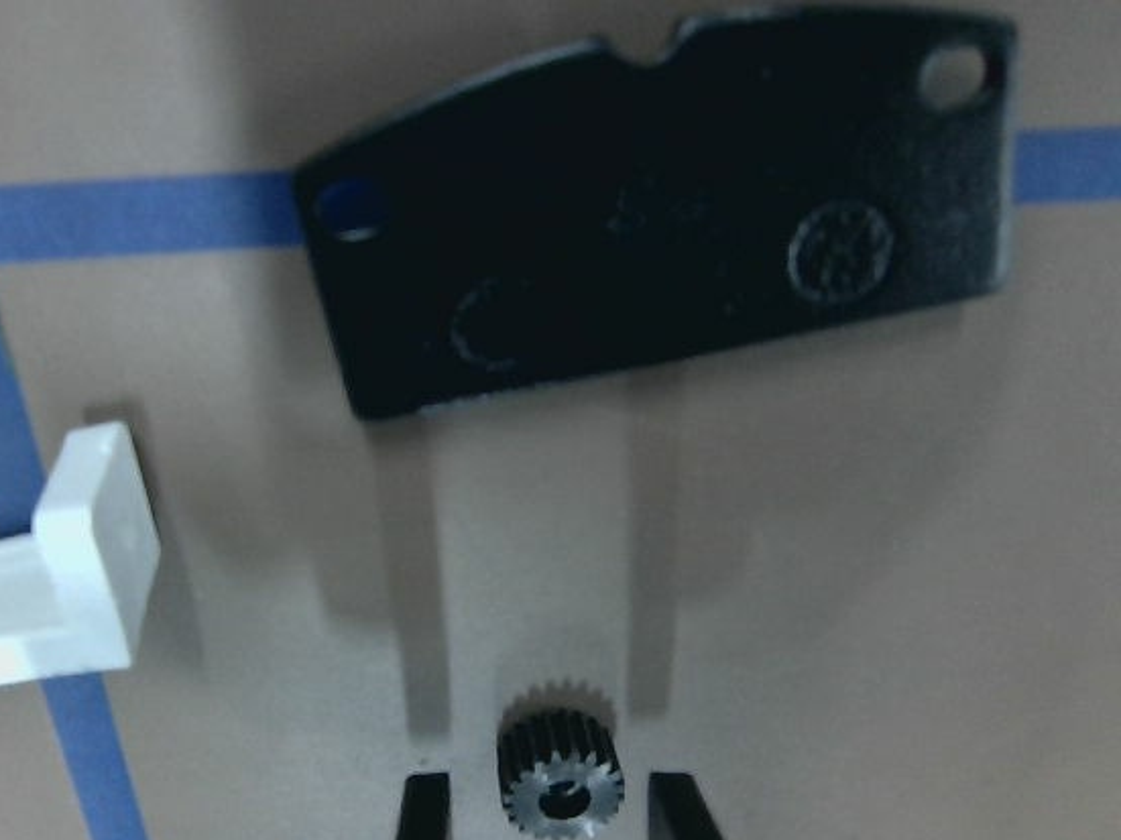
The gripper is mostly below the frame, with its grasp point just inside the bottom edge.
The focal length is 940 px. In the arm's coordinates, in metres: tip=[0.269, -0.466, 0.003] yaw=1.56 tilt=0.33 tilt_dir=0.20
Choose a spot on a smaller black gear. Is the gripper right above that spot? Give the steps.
Smaller black gear: at (558, 763)
Spot straight below the gripper: (548, 829)
Error right in the picture: about 0.002 m
Error up in the picture: about 0.013 m
Picture right, in the arm's axes = (cos(yaw), sin(yaw)) = (cos(1.56), sin(1.56)) = (0.011, 1.000)
Picture up, in the arm's axes = (-sin(yaw), cos(yaw)) = (-1.000, 0.011)
Move = error right * picture right + error up * picture up = 0.002 * (0.011, 1.000) + 0.013 * (-1.000, 0.011) = (-0.013, 0.002) m
New position = tip + move = (0.269, -0.466) + (-0.013, 0.002) = (0.256, -0.464) m
Length of the move = sqrt((-0.013)^2 + 0.002^2) = 0.013 m
Lined up (within 0.02 m)? 0.013 < 0.02, so yes
